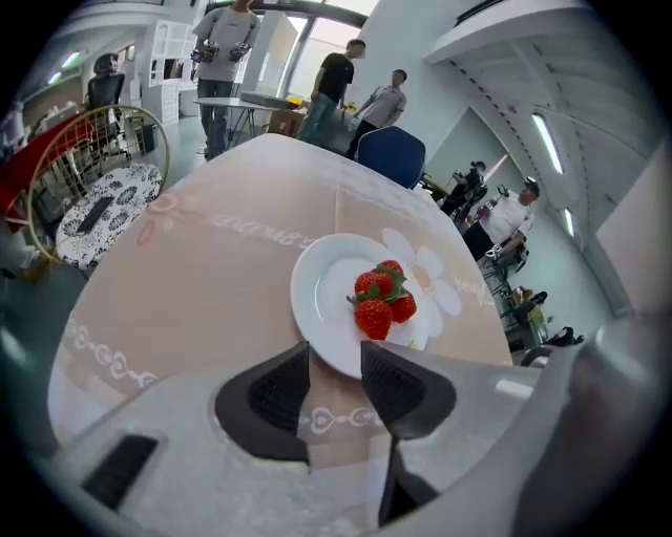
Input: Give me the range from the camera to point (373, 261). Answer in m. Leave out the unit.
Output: 0.191
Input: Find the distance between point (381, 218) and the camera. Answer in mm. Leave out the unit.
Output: 262
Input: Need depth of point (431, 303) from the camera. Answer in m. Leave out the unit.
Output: 0.190
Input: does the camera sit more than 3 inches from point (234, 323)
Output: Yes.
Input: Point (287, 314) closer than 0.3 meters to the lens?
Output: Yes.
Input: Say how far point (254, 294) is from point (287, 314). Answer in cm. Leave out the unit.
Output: 3.1
